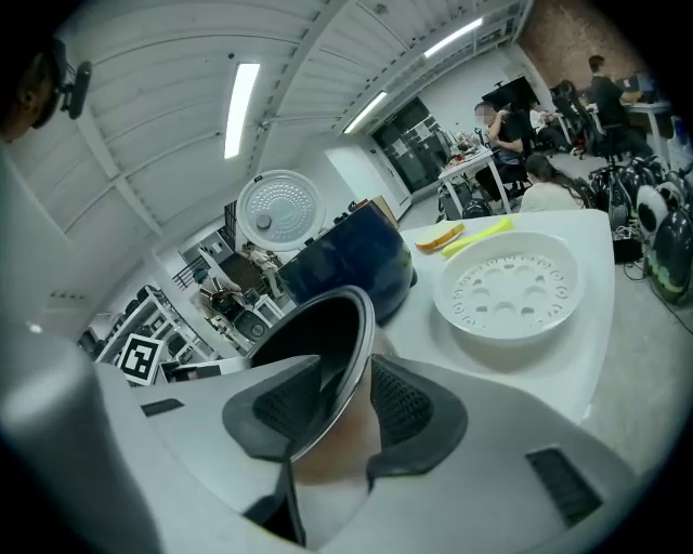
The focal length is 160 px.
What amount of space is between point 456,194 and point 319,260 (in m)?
1.964

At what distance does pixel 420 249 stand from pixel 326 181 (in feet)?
12.029

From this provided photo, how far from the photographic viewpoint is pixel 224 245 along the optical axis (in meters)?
5.416

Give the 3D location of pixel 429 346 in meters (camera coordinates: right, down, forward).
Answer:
(0.132, 0.111, 0.222)

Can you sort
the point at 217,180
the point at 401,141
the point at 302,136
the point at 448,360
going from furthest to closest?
the point at 401,141
the point at 302,136
the point at 217,180
the point at 448,360

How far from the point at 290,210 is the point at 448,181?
1.765 meters

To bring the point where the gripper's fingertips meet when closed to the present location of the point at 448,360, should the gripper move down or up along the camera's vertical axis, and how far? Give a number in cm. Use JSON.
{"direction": "down", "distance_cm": 6.4}

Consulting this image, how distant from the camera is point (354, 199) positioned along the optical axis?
3.367 m

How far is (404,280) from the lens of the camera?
30.6cm

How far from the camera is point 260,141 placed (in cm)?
206.6

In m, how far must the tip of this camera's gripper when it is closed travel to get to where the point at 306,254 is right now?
0.181

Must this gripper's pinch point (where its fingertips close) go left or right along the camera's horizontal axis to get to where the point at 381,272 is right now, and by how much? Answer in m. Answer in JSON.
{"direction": "right", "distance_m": 0.073}

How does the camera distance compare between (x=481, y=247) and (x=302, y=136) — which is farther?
(x=302, y=136)

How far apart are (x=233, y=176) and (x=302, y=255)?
3.562m

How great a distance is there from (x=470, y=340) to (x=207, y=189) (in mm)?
3720

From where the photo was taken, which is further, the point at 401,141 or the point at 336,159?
the point at 401,141

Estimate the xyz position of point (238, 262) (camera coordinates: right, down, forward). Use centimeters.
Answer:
(-400.8, -45.8, 568.1)

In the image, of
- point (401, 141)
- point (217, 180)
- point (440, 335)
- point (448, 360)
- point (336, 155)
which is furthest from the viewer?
point (401, 141)

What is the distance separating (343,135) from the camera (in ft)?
11.421

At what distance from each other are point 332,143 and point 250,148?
191.9 centimetres

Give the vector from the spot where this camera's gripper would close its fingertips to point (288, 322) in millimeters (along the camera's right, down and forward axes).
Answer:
(-78, 23, 138)

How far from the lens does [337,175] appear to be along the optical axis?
3210 mm

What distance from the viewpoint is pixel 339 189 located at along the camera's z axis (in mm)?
3410

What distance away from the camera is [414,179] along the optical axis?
14.558 ft

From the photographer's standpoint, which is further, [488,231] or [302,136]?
[302,136]

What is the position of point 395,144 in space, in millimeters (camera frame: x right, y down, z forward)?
(1559, -3847, 3976)

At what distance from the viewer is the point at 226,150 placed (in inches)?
55.72
